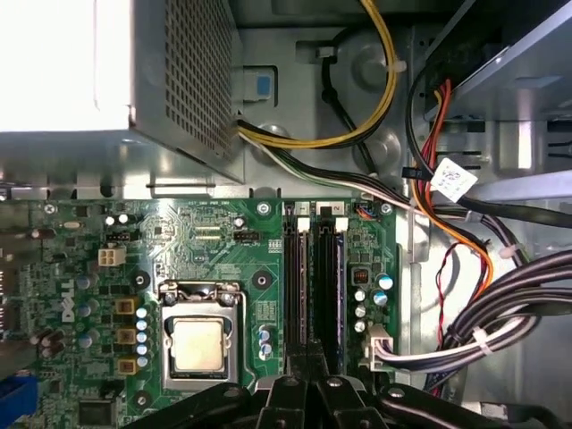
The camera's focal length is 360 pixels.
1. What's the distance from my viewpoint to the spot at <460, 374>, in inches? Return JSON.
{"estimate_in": 6.1}
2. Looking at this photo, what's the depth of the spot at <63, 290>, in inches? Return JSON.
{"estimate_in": 8.6}
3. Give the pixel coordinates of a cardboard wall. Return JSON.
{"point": null}
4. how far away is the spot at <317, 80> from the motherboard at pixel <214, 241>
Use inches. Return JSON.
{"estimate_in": 4.7}
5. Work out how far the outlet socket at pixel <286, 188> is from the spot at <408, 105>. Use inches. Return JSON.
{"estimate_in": null}
